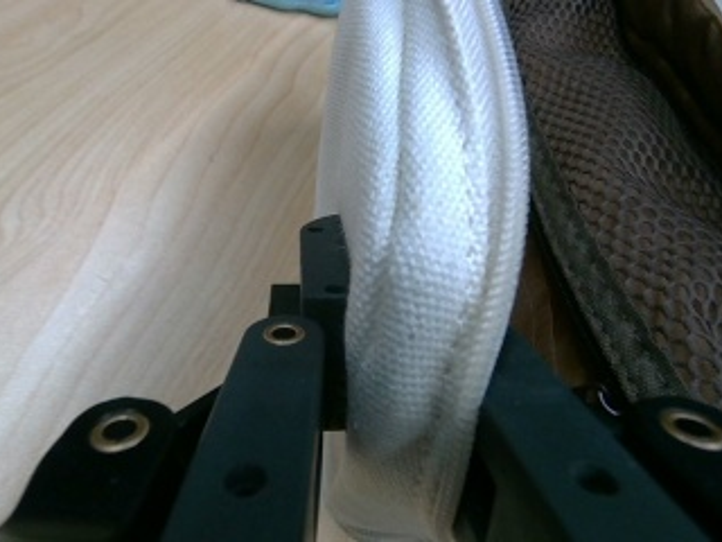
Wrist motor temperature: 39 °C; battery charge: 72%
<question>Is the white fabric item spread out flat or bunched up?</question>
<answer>It is bunched up into lengthwise folds.</answer>
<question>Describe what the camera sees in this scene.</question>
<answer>A black gripper with metal-ringed holes has its jaws around a white, textured fabric item. A brown mesh item with a dark edge lies to the right, and a bit of something light blue shows at the top. Pale wood-grain surface fills the left side.</answer>
<question>From where this photo was taken, how far away is the point at (192, 287) in millimetres? Tell me briefly.</question>
<answer>193 millimetres from the camera.</answer>
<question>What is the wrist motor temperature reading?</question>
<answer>39 °C</answer>
<question>Pick the farther one: the point at (82, 62) or the point located at (425, 226). Tell me briefly.</question>
<answer>The point at (82, 62) is further away.</answer>
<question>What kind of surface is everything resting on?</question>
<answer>It is a light-coloured surface with a wood grain.</answer>
